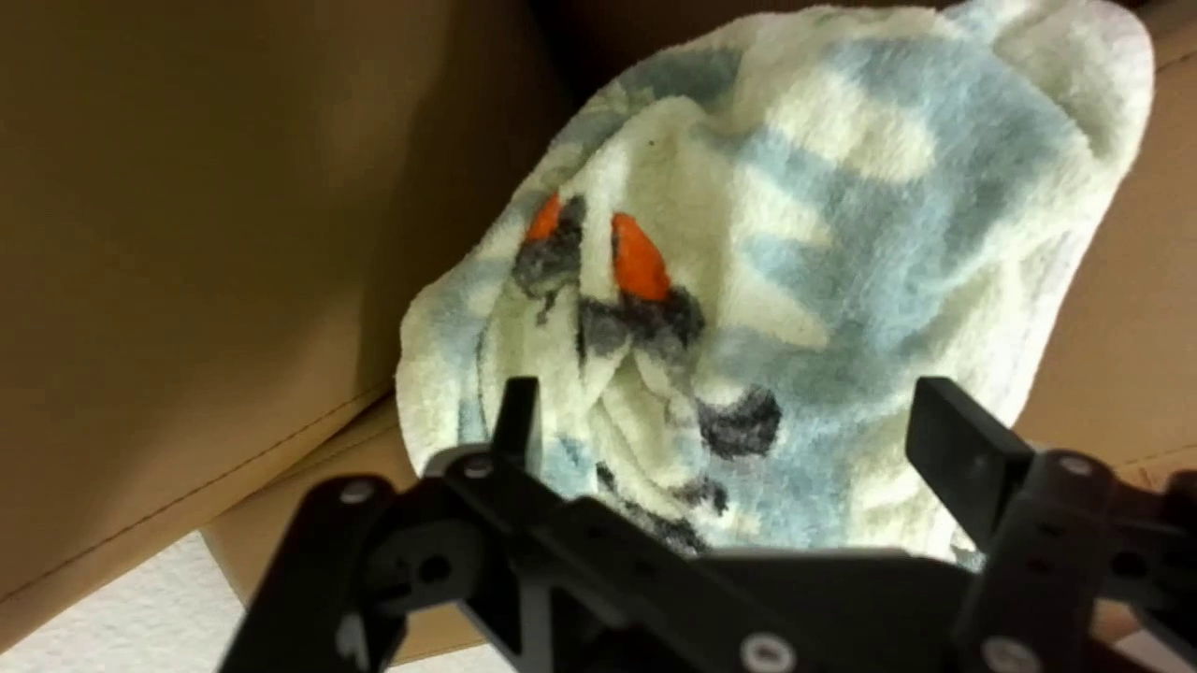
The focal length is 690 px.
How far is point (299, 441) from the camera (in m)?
0.232
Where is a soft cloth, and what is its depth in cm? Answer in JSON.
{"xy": [871, 234], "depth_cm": 16.5}
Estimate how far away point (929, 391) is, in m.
0.153
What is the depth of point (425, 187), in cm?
28.2
